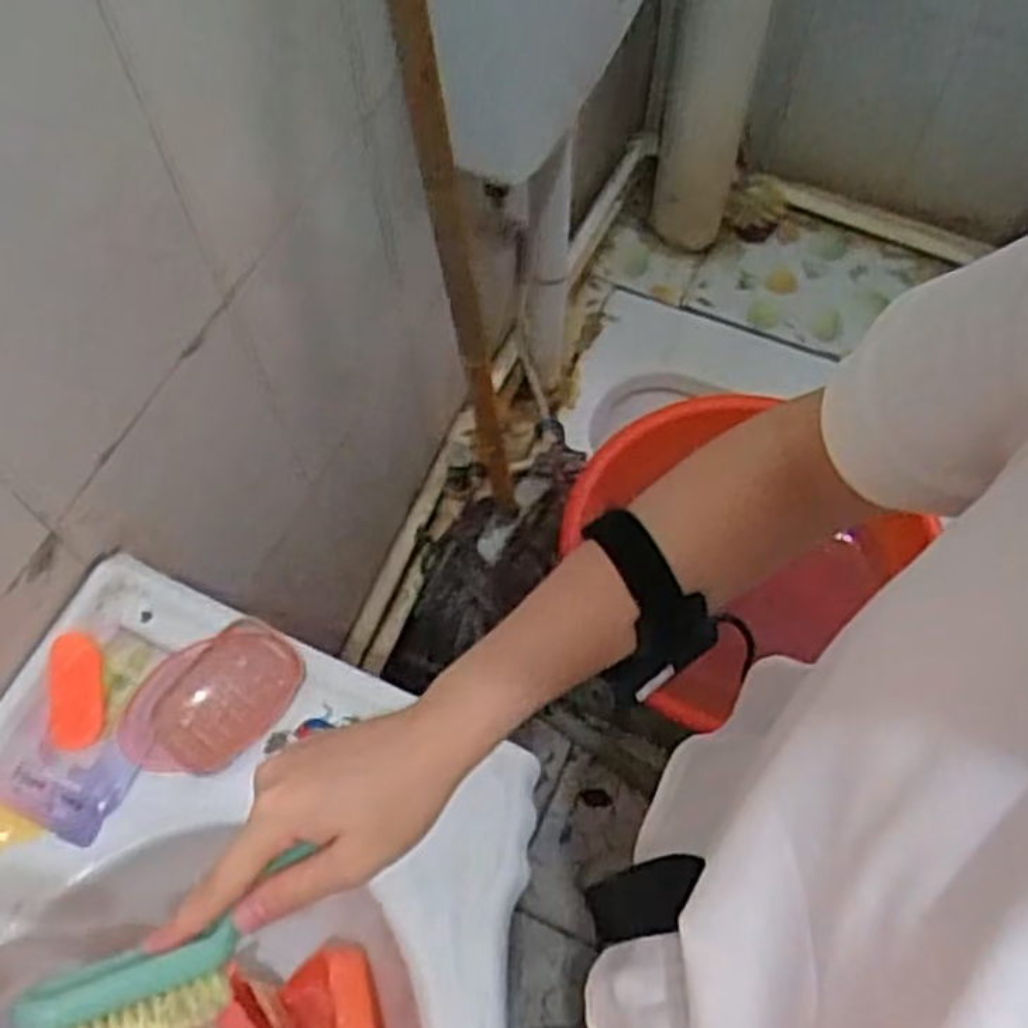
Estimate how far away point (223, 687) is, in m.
0.611
